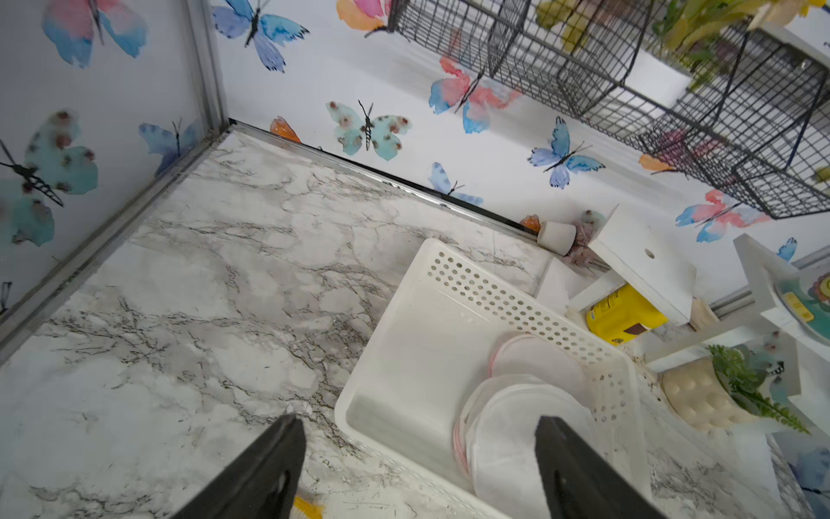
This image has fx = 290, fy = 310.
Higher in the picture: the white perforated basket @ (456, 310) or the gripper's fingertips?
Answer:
The white perforated basket @ (456, 310).
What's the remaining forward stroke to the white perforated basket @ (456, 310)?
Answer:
12.1 inches.
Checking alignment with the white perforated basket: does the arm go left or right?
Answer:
Right.
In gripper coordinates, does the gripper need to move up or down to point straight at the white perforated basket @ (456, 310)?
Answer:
Down.
